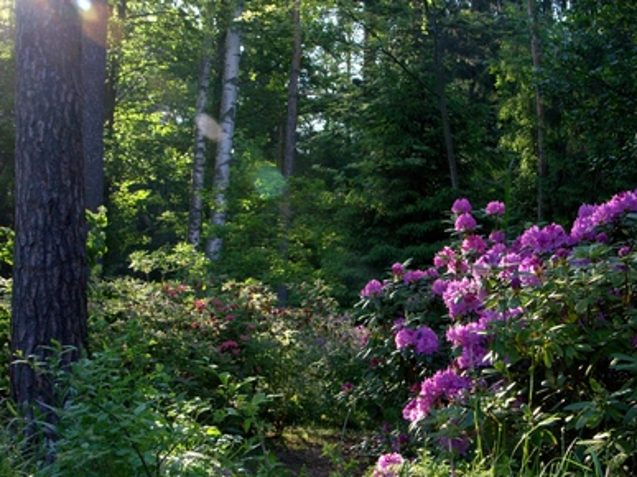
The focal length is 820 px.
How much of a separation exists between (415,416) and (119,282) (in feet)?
13.3

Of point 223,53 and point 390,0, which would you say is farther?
point 223,53

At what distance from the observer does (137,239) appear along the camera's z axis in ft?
68.1

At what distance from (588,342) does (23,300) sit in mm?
3278

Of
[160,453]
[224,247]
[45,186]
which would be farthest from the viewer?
[224,247]

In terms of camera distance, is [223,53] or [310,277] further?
[223,53]

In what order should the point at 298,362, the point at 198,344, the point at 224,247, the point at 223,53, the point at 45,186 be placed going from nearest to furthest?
the point at 45,186 < the point at 198,344 < the point at 298,362 < the point at 224,247 < the point at 223,53

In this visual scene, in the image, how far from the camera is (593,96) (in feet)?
32.3

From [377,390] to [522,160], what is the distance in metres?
10.6

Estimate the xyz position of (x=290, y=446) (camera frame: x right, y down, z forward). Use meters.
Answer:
(-0.22, 1.68, 6.57)

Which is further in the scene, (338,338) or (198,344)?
(338,338)

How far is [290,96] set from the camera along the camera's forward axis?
1643 cm

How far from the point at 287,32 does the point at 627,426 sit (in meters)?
16.4

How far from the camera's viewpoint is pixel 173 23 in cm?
1972

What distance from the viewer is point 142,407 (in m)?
2.98

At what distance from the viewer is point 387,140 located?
1512 cm

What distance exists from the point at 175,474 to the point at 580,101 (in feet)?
27.1

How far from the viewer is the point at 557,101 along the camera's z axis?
34.6 ft

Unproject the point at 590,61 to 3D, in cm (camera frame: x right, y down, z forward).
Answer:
(348, -226, 1039)

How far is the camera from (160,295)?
734cm

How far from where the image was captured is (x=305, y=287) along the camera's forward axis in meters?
9.93

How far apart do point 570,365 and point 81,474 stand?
2.27 m

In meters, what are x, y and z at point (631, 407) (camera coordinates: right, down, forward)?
(1.31, 0.70, 3.30)
